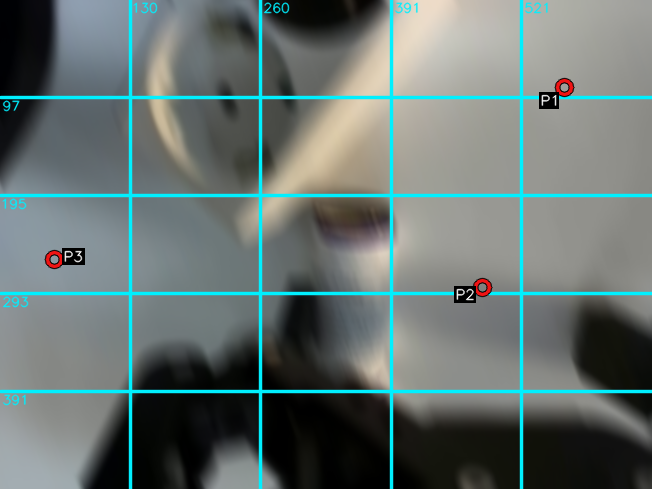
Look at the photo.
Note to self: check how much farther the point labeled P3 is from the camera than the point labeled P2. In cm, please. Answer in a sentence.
Subtracting the depth of the point labeled P2 from that of the point labeled P3 gives 6.8 centimetres.
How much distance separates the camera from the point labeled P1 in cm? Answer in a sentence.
The camera's distance to the point labeled P1 comes out to 12.4 centimetres.
